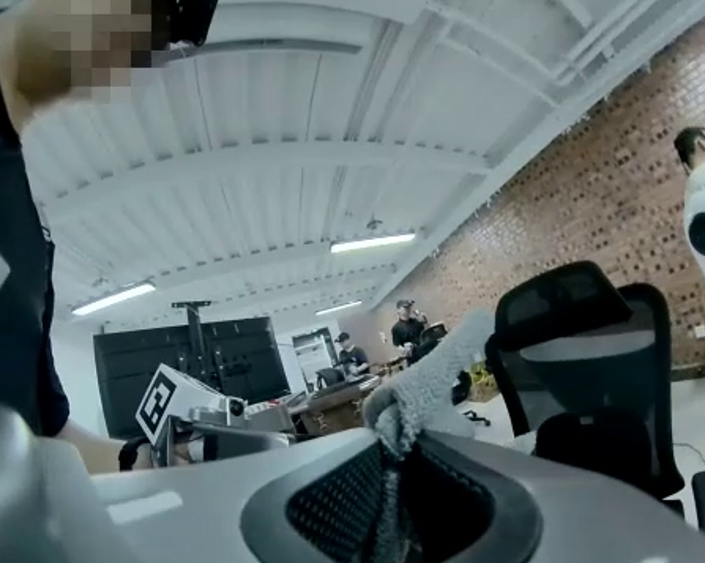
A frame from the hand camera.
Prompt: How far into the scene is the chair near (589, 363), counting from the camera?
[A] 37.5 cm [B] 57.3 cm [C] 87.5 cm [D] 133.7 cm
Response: [A]

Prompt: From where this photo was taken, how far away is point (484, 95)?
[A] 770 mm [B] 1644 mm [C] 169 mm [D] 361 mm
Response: [B]

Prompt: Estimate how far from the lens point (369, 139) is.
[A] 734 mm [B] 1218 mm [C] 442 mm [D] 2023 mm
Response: [D]

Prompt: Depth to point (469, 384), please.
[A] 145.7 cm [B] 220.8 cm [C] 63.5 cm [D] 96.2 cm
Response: [B]

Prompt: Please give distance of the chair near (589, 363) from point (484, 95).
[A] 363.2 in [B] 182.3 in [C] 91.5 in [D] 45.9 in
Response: [C]

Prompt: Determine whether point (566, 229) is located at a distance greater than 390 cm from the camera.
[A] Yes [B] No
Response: [B]

